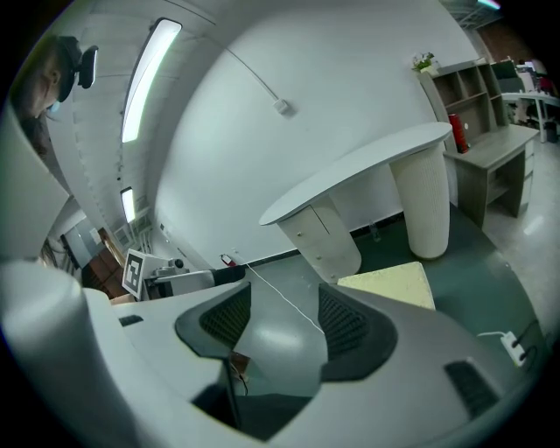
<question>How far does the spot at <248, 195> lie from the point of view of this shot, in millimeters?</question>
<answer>1367 millimeters</answer>
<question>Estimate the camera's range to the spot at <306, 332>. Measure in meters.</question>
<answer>0.792 meters</answer>
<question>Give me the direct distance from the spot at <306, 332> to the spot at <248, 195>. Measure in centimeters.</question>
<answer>134.6 centimeters</answer>
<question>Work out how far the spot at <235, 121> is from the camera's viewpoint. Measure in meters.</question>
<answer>0.993 meters</answer>
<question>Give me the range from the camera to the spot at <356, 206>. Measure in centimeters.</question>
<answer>104.4 centimeters</answer>
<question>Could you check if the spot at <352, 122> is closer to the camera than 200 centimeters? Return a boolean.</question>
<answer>true</answer>
